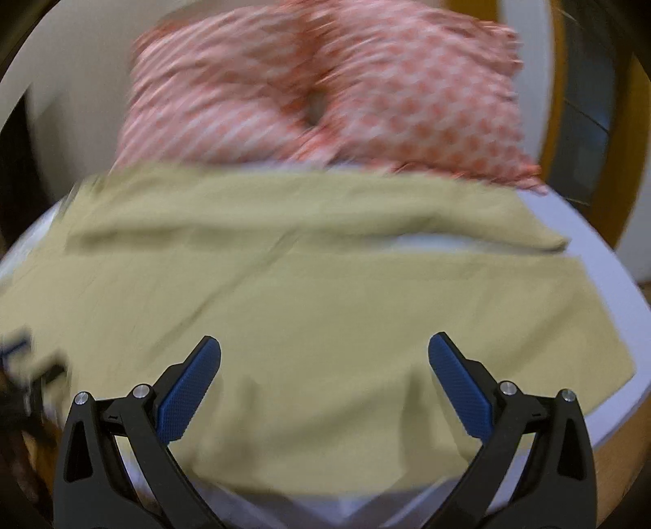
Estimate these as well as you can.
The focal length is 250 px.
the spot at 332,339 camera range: 16 centimeters.
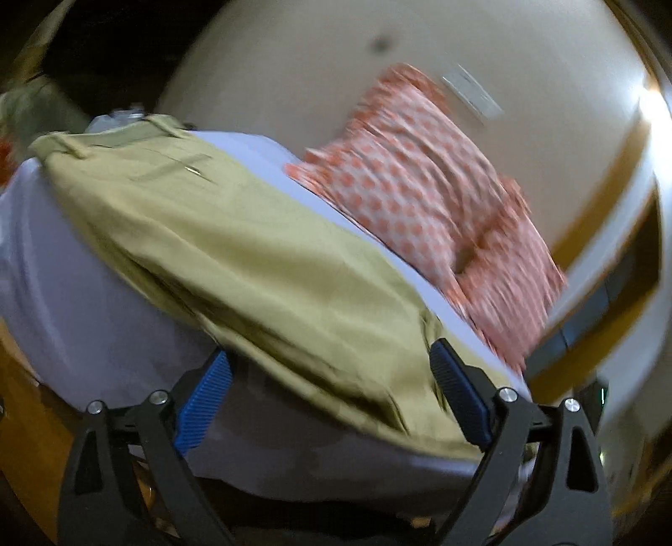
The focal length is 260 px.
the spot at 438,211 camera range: 54 centimeters.
